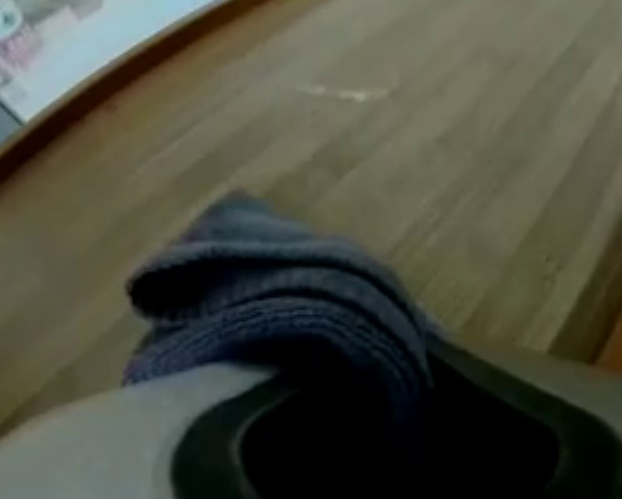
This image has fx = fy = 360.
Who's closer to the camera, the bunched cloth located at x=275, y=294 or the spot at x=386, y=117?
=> bunched cloth located at x=275, y=294
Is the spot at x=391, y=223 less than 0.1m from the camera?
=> no
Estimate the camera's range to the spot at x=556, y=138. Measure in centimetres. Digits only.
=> 14.8
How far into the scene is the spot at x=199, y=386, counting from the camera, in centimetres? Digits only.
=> 8.5
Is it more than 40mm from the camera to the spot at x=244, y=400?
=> yes
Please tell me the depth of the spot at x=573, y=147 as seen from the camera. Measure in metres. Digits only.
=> 0.144
